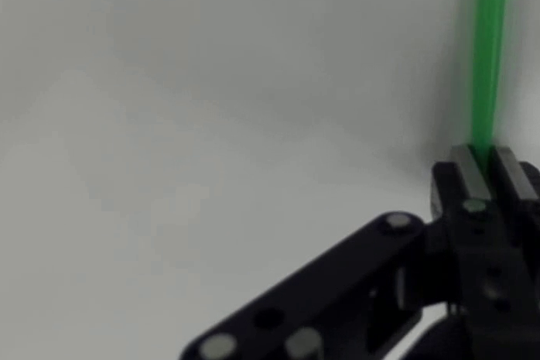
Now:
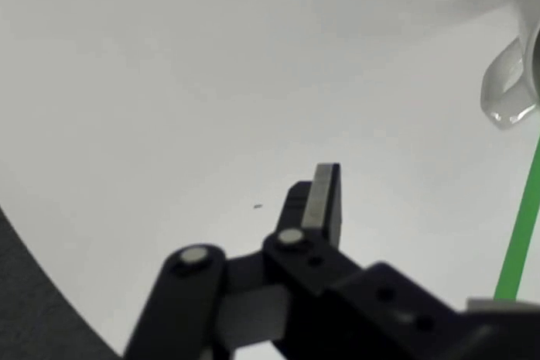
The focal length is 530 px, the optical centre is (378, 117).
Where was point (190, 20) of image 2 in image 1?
out of view
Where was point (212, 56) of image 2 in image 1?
[183, 59]
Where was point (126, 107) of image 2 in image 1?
[49, 235]
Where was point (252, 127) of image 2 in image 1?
[312, 195]
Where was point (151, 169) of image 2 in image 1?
[137, 354]
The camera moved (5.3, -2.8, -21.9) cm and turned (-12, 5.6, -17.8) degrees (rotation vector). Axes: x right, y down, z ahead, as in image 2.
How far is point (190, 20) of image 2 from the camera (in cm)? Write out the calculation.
In image 1: out of view, so can't triangulate
Estimated depth ≈ 35.5 cm
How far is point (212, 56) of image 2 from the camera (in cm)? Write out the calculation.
In image 1: (183, 59)
Lens distortion: small
Without the rotation = (183, 59) rotated by (12, -5.6, 17.8) degrees = (157, -134)
Parallax in y = -134 − 56 = -190 px
Pixels from centre = -134 − 117 = -251 px
Depth = (focal length × move down − pixels from centre × move ahead) ÷ parallax = (530 × (-2.8) − (-251) × (-21.9)) ÷ (-190) = (-1484 − 5496.9) ÷ (-190) = -6980.9 ÷ (-190) = 36.7 cm
